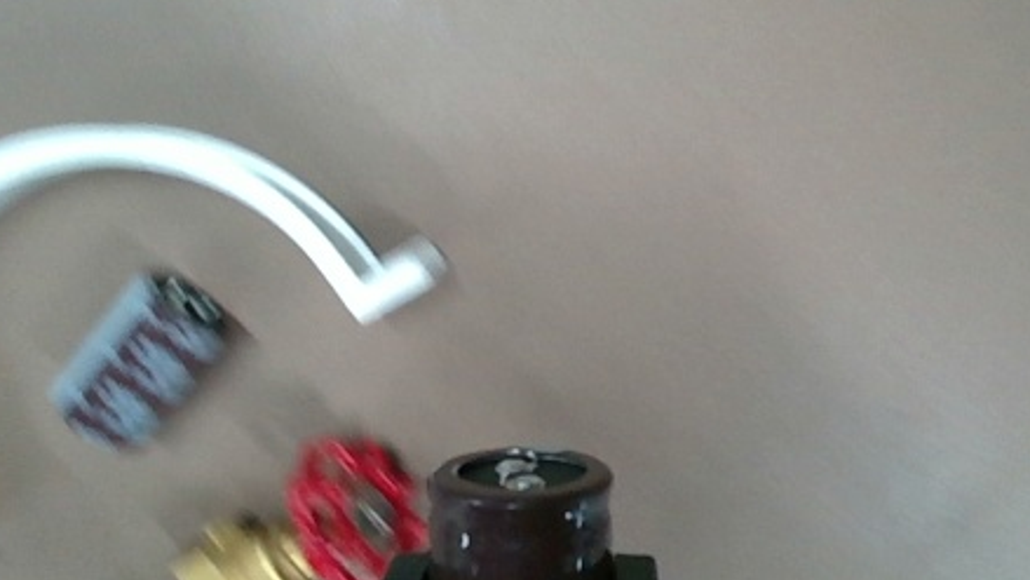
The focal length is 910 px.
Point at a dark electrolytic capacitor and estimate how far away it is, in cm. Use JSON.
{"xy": [130, 376], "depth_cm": 25.7}
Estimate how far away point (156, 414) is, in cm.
26.5
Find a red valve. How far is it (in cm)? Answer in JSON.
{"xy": [353, 513], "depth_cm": 26.0}
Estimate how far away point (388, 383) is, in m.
0.290
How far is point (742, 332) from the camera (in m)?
0.295
